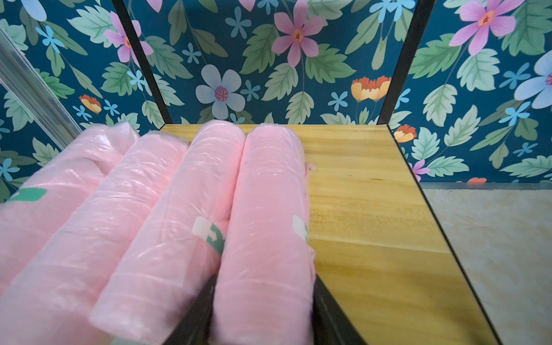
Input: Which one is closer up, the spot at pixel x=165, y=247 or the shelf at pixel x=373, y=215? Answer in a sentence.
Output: The spot at pixel x=165, y=247 is the nearer one.
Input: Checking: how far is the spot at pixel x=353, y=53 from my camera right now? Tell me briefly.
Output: 28.5 centimetres.
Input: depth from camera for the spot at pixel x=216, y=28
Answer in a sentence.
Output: It's 27.6 centimetres away.
